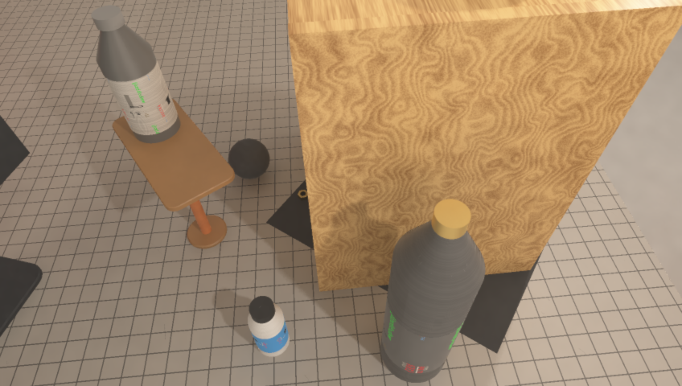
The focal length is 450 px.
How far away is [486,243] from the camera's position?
612 millimetres

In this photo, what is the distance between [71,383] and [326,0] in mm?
577

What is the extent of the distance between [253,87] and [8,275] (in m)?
0.555

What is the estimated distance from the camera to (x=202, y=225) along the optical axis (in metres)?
0.712

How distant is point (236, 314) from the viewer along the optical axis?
0.652 metres

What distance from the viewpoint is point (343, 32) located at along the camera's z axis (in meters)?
0.346

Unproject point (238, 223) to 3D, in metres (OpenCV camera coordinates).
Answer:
(-0.170, 0.050, 0.753)

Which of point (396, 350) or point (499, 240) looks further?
point (499, 240)

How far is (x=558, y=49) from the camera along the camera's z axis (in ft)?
1.241

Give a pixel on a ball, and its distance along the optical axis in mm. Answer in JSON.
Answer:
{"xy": [248, 158], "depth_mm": 761}

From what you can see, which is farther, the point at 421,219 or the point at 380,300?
the point at 380,300

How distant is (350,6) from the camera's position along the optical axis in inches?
14.46

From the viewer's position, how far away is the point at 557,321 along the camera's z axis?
2.091 feet

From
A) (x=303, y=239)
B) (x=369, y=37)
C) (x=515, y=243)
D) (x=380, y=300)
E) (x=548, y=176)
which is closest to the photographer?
(x=369, y=37)

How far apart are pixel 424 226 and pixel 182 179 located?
0.307 metres

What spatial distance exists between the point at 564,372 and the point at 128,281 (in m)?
0.630

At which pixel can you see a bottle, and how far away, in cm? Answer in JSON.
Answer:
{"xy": [430, 293], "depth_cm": 40.5}

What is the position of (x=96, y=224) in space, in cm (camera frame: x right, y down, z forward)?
(-40.6, 5.3, 75.6)

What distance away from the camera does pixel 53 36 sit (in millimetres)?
1116
